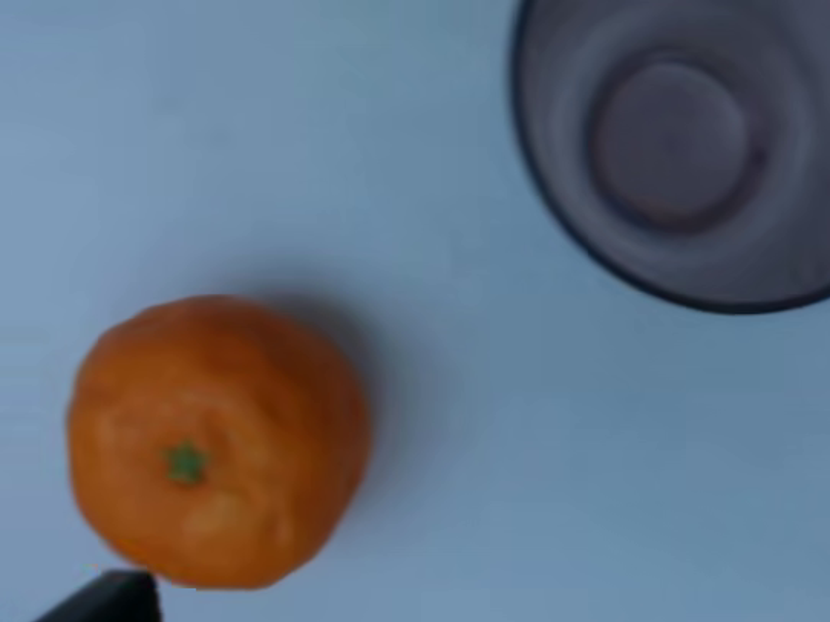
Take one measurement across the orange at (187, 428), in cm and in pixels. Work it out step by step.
Actual size ≈ 6.9 cm
Edge pixels: (79, 374), (344, 507)
Size in pixels = √((344 − 79)² + (507 − 374)²) = 297 px
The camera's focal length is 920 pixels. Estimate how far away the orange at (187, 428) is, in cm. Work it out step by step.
Depth = focal length × actual size / size in pixels = 920 × 6.9 / 297 = 21.4 cm
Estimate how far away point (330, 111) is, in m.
0.244
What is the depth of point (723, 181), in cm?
24.1
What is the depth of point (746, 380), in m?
0.249
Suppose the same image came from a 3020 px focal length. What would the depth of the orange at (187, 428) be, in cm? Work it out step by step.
Depth = focal length × actual size / size in pixels = 3020 × 6.9 / 297 = 70.2 cm
